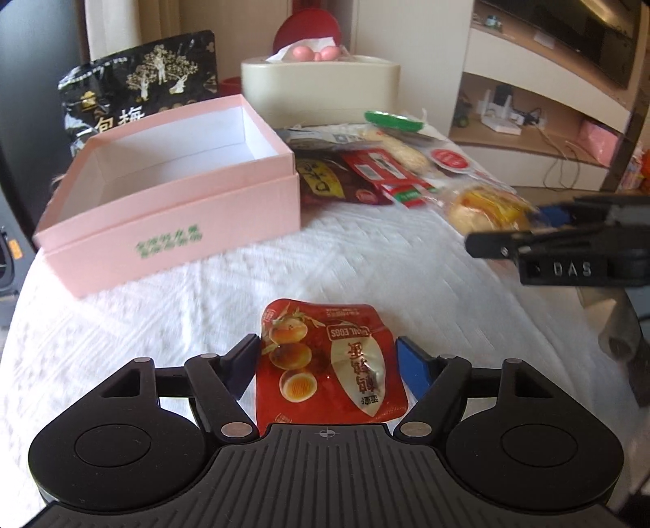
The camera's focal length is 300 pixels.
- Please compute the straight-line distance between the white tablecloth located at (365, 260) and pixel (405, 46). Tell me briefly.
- Looks like 97.2 cm.
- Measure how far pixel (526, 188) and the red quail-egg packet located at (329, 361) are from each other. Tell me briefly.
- Around 176.6 cm, point to point.
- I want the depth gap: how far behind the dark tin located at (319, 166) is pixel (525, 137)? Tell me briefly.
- I can't see the dark tin here.
